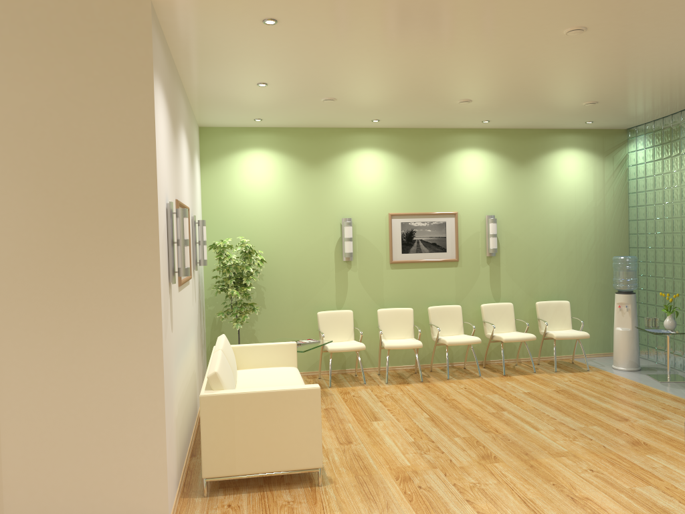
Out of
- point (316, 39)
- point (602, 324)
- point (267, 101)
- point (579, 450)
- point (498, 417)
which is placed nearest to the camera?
point (316, 39)

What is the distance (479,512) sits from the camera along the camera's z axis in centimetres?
391

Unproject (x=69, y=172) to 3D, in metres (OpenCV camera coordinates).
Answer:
(-1.68, -0.52, 3.65)

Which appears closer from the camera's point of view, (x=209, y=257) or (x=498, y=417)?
(x=498, y=417)

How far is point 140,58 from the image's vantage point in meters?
3.70

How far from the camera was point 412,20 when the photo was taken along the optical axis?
13.7 ft

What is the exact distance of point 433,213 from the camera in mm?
8278

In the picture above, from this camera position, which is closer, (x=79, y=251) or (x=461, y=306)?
(x=79, y=251)

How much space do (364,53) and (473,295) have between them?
4.51 meters

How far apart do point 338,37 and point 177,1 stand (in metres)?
1.26

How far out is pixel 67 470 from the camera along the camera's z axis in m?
3.69

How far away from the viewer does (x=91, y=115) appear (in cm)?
366

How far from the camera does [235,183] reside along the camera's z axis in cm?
784

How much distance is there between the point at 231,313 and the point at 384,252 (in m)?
2.28

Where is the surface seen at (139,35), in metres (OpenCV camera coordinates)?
(-1.27, -1.38, 3.70)

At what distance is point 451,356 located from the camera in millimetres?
8392

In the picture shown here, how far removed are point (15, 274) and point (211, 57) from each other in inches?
92.5

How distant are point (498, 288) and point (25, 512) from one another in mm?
6485

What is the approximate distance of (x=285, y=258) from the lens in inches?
314

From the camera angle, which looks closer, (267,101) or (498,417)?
(498,417)

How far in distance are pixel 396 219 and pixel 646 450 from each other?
14.0 feet

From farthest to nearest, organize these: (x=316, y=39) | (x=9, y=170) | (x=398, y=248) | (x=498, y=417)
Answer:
(x=398, y=248), (x=498, y=417), (x=316, y=39), (x=9, y=170)

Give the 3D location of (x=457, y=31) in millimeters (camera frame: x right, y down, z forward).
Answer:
(857, -1681, 4431)
